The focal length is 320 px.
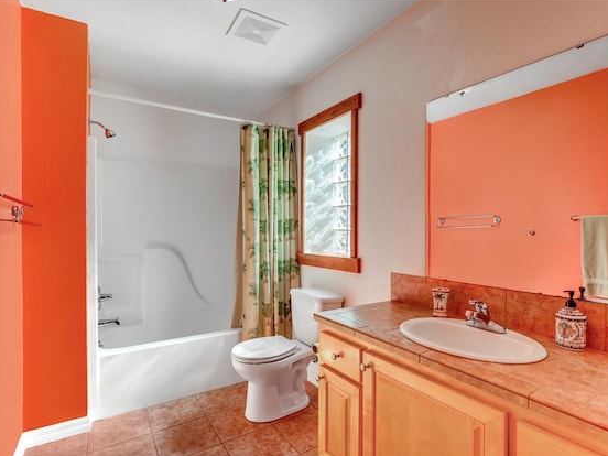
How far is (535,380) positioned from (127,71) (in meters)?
3.15

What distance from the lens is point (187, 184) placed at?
329 cm

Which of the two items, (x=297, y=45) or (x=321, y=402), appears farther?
(x=297, y=45)

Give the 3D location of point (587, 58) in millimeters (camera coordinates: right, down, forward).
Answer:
(1010, -602, 1133)

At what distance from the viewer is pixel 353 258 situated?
7.07ft

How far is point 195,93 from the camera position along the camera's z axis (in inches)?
117

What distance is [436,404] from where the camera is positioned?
1.00m

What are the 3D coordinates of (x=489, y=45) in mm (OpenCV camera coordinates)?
(826, -812, 1419)

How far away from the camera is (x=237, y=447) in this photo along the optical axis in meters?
1.77

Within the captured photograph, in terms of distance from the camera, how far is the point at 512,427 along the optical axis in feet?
2.71

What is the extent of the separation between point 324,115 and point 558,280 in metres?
1.81

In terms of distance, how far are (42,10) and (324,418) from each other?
9.07ft

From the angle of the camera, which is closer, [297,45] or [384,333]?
[384,333]

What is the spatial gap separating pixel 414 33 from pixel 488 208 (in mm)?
1048

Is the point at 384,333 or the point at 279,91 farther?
the point at 279,91

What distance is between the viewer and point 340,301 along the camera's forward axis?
87.7 inches

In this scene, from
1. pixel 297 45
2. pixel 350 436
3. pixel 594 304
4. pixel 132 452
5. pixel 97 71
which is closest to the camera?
pixel 594 304

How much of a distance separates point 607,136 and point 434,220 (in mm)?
725

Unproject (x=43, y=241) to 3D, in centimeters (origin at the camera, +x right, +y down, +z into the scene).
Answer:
(-146, 8, 181)

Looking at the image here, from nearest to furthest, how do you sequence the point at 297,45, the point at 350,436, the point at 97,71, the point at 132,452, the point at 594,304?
the point at 594,304 → the point at 350,436 → the point at 132,452 → the point at 297,45 → the point at 97,71

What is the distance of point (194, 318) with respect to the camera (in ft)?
10.8

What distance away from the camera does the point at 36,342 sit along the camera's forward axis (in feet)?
5.92

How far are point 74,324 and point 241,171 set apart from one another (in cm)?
153
